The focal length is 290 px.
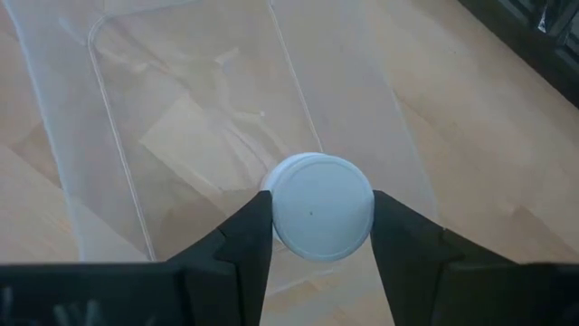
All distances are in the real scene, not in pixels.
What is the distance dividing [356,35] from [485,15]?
0.360 feet

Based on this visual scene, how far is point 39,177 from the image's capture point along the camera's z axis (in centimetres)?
16.5

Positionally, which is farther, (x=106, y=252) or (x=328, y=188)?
(x=106, y=252)

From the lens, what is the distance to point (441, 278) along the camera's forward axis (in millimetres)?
60

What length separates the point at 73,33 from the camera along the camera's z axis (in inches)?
7.00

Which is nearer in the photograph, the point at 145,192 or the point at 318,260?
the point at 318,260

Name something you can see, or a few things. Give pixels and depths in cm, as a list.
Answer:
- white pill bottle (322,217): 9.5 cm

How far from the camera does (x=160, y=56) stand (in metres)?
0.185

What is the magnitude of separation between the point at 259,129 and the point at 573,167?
244 mm

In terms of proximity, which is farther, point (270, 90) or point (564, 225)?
point (564, 225)

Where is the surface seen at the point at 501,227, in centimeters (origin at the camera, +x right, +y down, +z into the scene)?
(15.3, 4.6, 20.9)

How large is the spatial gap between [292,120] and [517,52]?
19.3 cm

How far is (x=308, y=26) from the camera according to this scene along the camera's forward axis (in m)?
0.204

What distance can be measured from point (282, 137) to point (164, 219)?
87mm

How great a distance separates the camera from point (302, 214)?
95 millimetres

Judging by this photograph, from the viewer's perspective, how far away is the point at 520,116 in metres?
0.224

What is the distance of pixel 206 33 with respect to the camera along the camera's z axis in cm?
19.1

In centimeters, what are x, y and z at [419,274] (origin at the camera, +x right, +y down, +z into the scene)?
(3.0, 2.6, 6.7)
